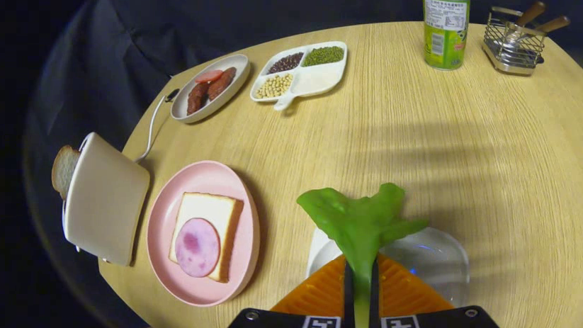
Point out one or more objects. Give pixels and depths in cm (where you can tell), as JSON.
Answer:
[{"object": "bread", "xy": [214, 216], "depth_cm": 25.5}, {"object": "plate", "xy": [160, 251]}, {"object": "leafy greens", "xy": [360, 219], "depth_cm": 15.2}, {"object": "round wooden table", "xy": [470, 132], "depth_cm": 19.4}]

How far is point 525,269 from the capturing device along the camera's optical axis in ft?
0.339

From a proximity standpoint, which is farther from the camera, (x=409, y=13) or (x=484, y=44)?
(x=409, y=13)

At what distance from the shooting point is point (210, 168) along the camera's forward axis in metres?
0.297

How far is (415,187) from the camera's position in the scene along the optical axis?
7.76 inches

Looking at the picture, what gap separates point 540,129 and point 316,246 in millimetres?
295

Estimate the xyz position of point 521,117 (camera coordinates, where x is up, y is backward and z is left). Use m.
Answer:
(0.066, -0.166, -0.260)

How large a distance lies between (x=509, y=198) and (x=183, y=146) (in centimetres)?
50.2

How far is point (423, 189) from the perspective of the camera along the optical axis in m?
0.192

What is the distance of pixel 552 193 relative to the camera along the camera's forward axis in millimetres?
115

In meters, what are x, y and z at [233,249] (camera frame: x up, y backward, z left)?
(-0.105, -0.239, 0.070)

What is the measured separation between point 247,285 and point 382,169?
0.681 ft

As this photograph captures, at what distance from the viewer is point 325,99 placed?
0.315 m

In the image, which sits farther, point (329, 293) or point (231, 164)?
point (231, 164)

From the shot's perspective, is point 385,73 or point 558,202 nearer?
point 558,202

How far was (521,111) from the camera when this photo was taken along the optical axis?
169 millimetres

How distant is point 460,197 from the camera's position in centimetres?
17.0

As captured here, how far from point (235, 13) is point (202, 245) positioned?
73.5 centimetres
